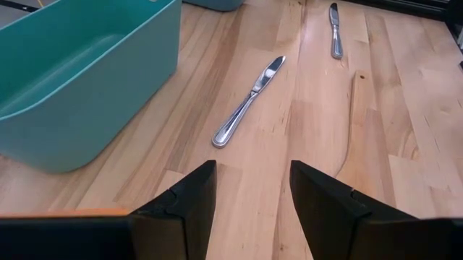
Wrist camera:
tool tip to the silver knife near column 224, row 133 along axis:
18.5 cm
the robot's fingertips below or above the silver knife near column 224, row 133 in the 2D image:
Below
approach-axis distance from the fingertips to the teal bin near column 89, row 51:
28.8 cm
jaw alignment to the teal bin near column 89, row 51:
23.7 cm to the left, then 5.0 cm up
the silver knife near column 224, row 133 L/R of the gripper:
Left
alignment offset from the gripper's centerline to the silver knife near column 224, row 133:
2.2 cm to the left, then 4.9 cm down
